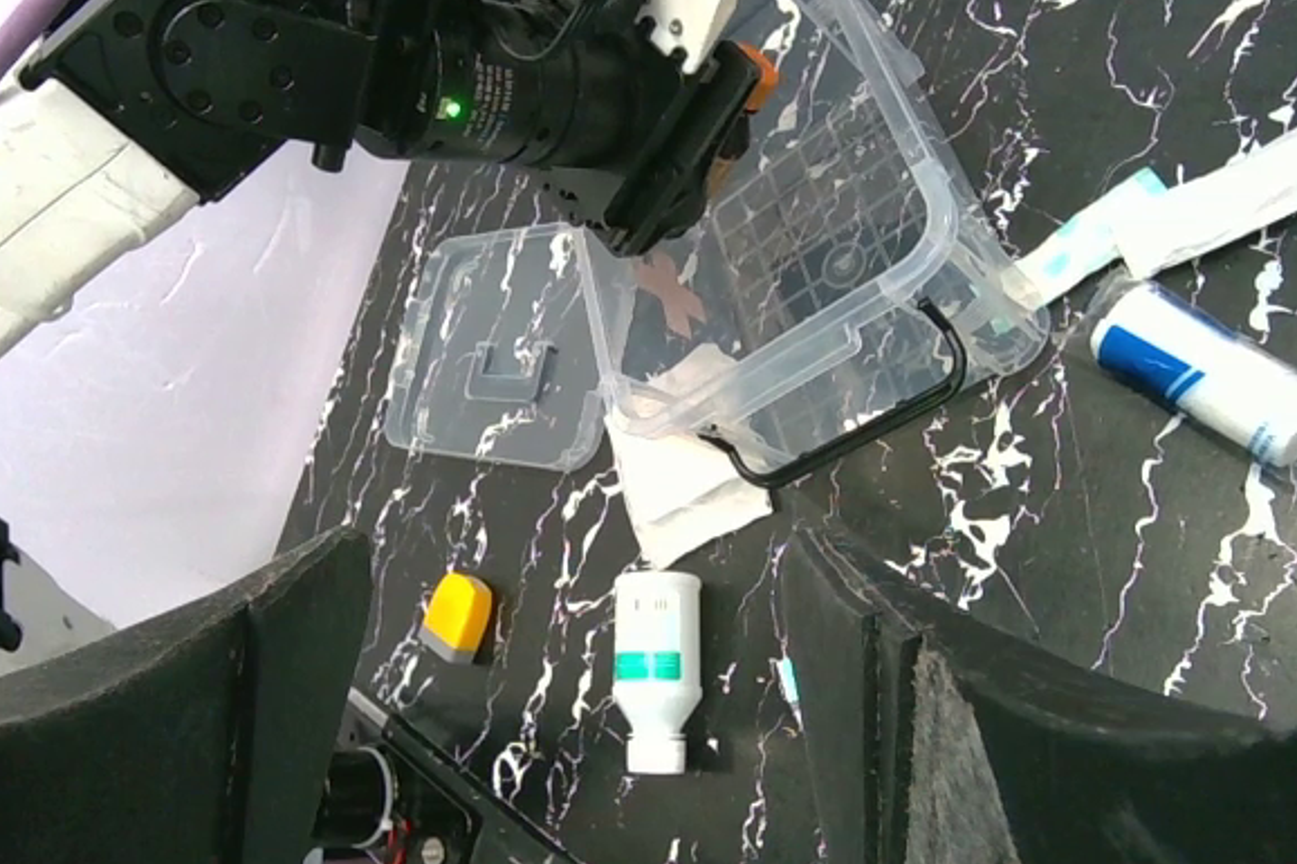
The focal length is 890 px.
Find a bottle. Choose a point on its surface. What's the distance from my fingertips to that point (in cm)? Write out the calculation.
Where the fingertips would meet: pixel (575, 543), depth ~ 14.9 cm
Bottle: pixel (658, 604), depth ~ 44.8 cm
Ahead = object depth - fingertip depth = 44.8 - 14.9 = 29.9 cm
Right of the fingertips ~ 2.6 cm
Down from the fingertips ~ 6.5 cm
Total distance = sqrt(ahead**2 + right**2 + down**2) = sqrt(29.9**2 + 2.6**2 + 6.5**2) = 30.7 cm
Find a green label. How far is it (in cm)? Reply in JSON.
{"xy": [633, 665], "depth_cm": 44.3}
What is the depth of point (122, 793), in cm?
7.2
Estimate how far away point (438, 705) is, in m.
0.60
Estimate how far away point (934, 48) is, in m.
0.47
